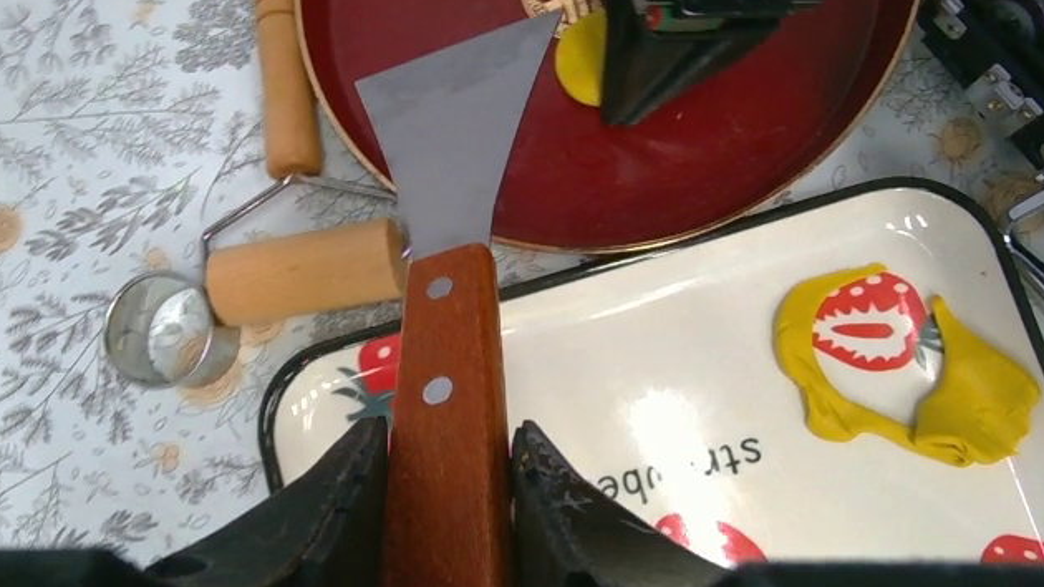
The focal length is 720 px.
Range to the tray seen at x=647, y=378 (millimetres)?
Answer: 341 mm
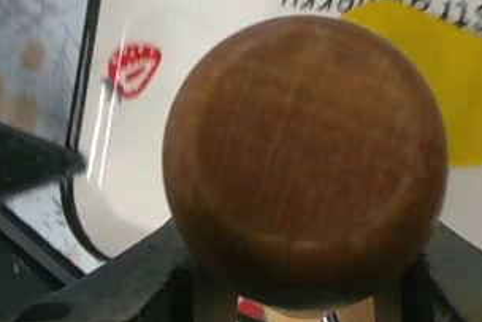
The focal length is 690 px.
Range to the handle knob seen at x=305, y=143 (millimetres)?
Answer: 81 mm
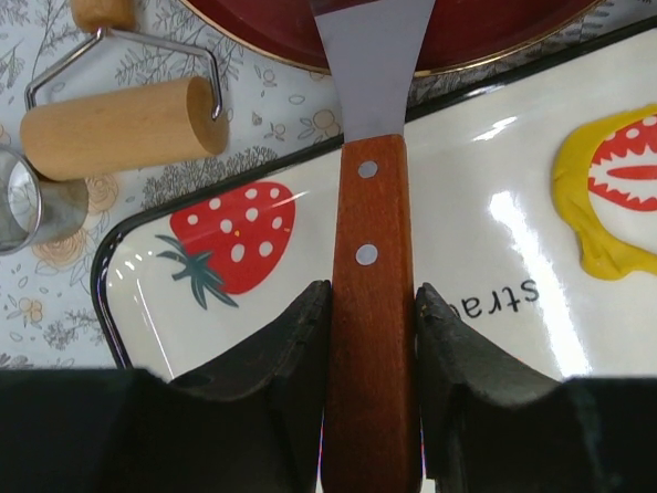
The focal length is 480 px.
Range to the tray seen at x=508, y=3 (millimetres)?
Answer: 219 mm
